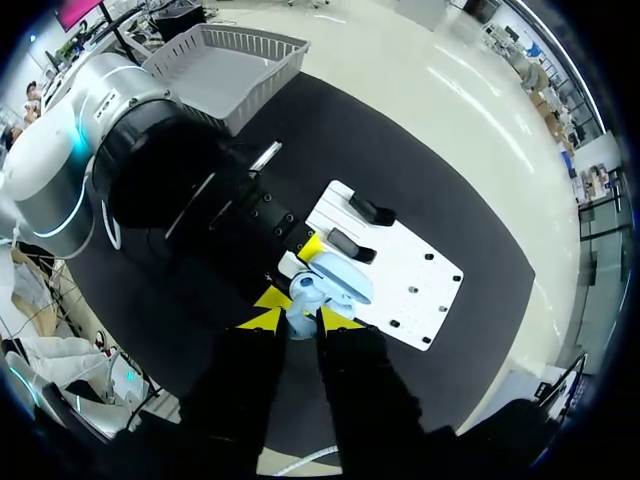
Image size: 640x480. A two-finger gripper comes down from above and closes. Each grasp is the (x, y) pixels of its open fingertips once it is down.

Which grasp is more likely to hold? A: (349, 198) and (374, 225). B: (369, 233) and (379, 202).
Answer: B

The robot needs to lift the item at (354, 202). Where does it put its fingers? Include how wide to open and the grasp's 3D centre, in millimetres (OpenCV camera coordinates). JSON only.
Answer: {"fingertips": [[358, 229], [365, 195]], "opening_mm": 53, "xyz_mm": [79, -31, 300]}

